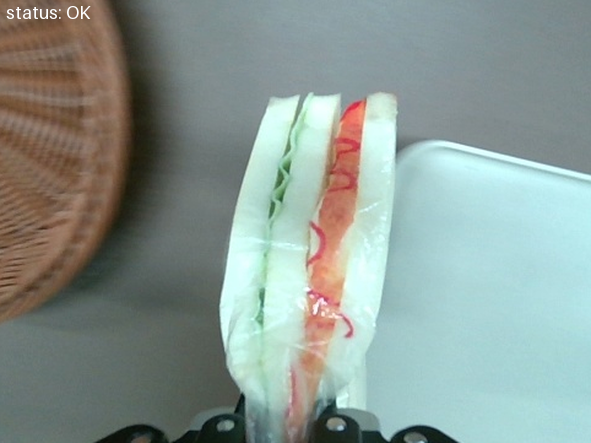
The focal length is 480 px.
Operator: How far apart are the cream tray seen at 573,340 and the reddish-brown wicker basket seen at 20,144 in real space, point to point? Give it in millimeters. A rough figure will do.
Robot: about 381 millimetres
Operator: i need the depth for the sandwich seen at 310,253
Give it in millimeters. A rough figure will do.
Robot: about 135 millimetres
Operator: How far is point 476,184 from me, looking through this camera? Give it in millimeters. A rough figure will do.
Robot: about 288 millimetres
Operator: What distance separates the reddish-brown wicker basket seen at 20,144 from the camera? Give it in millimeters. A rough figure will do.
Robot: about 306 millimetres
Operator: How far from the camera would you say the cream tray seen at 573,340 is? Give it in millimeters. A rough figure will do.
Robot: about 309 millimetres
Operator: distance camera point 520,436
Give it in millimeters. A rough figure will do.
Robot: about 336 millimetres
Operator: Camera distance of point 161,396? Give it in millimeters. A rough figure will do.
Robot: about 369 millimetres
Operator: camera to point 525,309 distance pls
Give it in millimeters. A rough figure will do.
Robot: about 308 millimetres
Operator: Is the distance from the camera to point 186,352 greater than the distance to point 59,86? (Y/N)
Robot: Y
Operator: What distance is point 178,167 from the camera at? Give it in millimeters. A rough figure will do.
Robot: about 311 millimetres
